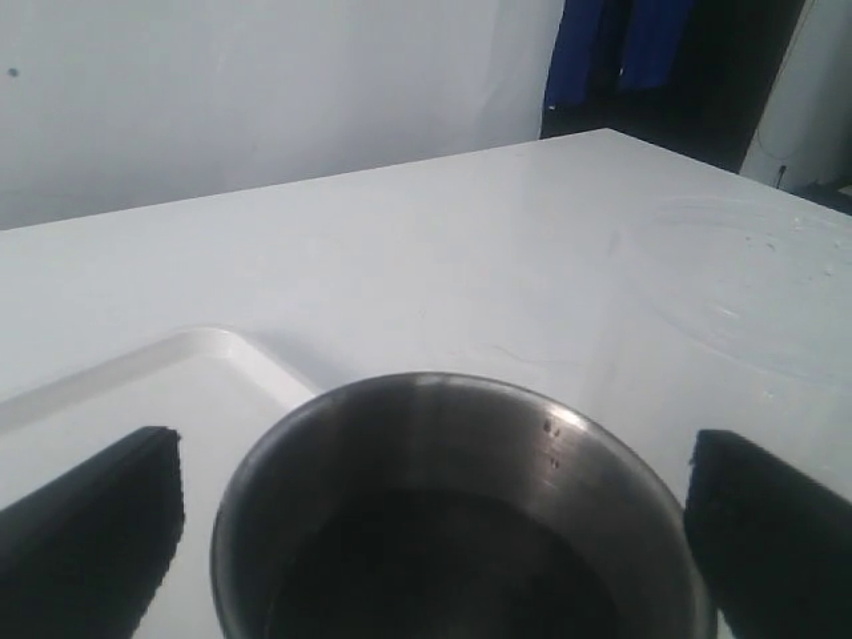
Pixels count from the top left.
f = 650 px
Is the tray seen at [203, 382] to the gripper's left or to its right?
Left for the tray.
how much further forward from the fingertips to the tray
Roughly 20.8 cm ahead of the tips.
